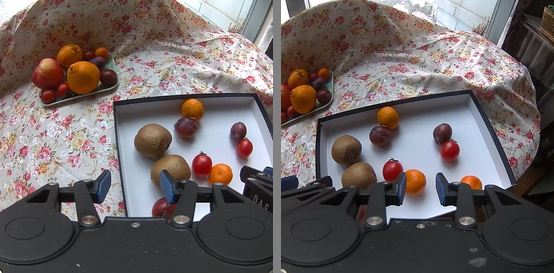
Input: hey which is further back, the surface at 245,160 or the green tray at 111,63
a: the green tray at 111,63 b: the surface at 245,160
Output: a
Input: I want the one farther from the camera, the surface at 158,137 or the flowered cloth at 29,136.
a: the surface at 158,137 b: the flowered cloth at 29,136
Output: b
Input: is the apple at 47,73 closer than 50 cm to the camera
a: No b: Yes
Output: b
